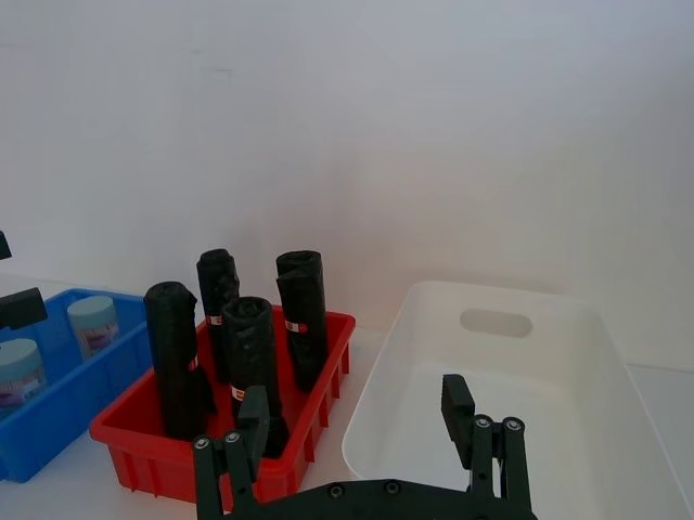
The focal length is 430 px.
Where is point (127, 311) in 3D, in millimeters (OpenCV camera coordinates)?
(-288, 67, 562)

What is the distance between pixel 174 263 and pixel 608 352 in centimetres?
60.0

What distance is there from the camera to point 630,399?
0.318 m

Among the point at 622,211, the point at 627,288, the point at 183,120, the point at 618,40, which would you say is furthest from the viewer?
the point at 183,120

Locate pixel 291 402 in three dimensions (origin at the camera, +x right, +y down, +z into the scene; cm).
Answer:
(-6.0, 15.8, 47.3)

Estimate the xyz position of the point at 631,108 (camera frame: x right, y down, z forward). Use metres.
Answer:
(0.291, -0.154, 0.429)

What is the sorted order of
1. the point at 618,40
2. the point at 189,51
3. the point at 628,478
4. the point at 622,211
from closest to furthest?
1. the point at 628,478
2. the point at 618,40
3. the point at 622,211
4. the point at 189,51

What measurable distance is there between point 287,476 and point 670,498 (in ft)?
0.799

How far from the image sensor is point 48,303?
0.553 meters

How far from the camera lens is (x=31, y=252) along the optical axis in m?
0.762

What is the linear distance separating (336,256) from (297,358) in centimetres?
17.8

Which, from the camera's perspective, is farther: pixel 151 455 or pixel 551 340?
pixel 551 340

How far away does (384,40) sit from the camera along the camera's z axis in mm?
473

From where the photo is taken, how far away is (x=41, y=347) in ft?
1.789

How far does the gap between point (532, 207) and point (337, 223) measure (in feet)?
0.797

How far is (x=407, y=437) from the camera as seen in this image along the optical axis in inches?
16.55

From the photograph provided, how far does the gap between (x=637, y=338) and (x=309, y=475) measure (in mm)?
424

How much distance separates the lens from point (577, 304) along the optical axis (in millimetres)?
440

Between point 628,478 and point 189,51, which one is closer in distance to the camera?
point 628,478

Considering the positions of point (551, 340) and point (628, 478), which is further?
point (551, 340)

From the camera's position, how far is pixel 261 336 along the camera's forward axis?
33.2cm

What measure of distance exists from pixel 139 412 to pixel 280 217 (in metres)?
0.305

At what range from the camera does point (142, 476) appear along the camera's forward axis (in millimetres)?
359
